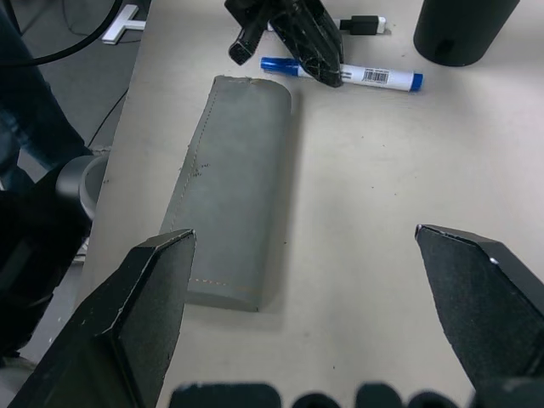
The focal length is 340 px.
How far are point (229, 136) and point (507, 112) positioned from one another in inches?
8.26

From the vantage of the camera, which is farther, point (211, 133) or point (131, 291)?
point (211, 133)

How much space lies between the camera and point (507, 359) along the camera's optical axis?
66 millimetres

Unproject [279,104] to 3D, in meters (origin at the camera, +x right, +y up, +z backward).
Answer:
(0.007, 0.073, -0.240)

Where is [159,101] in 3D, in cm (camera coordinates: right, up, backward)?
(-8.9, 8.6, -27.5)

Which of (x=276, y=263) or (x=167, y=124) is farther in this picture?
(x=167, y=124)

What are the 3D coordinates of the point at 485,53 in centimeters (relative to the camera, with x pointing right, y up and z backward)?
(18.8, 13.3, -29.4)

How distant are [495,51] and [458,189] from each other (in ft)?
0.532

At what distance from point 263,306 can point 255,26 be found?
0.178m

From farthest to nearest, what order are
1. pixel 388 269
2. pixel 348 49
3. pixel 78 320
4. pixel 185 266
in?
pixel 348 49, pixel 388 269, pixel 185 266, pixel 78 320

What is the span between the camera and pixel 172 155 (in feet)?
0.804

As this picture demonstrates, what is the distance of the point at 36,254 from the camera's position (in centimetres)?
32.6

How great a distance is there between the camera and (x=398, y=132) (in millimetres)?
248

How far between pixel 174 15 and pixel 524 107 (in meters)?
0.323

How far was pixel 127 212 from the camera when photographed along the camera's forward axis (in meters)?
0.220

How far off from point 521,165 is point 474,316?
205 mm

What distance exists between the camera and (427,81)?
27.7 centimetres

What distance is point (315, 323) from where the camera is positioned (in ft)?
0.590

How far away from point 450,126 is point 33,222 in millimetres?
377

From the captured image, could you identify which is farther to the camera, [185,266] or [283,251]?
[283,251]

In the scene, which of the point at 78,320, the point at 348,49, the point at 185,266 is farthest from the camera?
the point at 348,49

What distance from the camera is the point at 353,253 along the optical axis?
0.200 meters

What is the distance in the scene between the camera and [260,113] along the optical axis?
0.766 ft
